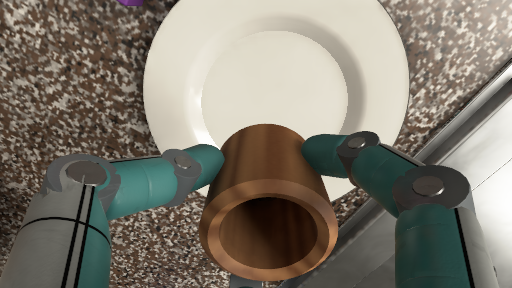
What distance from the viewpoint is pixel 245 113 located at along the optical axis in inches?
10.27

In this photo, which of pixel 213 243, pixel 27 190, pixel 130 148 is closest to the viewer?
pixel 213 243

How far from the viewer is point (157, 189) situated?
87 millimetres

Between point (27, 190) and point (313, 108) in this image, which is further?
point (27, 190)

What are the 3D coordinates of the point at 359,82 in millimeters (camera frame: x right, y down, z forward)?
(92, -54, 237)

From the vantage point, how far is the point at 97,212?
0.214ft

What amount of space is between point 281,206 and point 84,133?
0.24m

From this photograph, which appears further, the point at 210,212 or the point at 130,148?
the point at 130,148

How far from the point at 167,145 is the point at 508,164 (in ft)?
1.15

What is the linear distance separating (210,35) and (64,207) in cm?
19.0

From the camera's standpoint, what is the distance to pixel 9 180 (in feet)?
1.02

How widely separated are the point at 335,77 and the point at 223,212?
0.19 meters

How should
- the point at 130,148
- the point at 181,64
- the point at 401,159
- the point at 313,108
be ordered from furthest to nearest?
the point at 130,148, the point at 313,108, the point at 181,64, the point at 401,159

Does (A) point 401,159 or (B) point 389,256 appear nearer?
(A) point 401,159

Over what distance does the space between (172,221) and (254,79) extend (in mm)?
206

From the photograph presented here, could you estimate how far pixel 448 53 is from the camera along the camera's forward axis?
0.774ft

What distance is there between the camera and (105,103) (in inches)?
10.46

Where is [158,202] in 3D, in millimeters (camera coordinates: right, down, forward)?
(-33, 20, 90)

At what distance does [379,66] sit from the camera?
0.744 ft

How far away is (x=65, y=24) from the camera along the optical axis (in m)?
0.23

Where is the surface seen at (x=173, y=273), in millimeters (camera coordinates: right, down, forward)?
(-116, 182, 376)

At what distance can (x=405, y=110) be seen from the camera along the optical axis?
242 mm

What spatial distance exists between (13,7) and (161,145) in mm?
168
